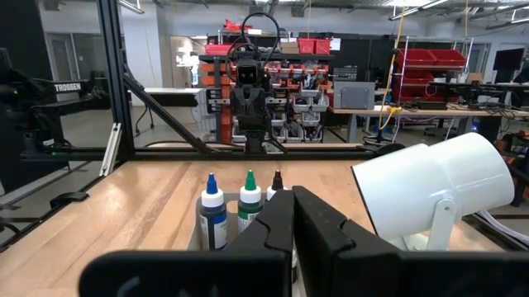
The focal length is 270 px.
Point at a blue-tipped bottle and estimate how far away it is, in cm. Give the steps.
Pixel: (213, 214)
Edges: (200, 211), (226, 211)
Apparent span = 226 - 200 = 26 px
Actual span ≈ 3.0 cm
Distance from the camera = focal length * actual span / apparent span = 270 * 3.0 / 26 = 31.2 cm
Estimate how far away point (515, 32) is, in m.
4.553
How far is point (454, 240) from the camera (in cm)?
41.1
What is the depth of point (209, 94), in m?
0.613
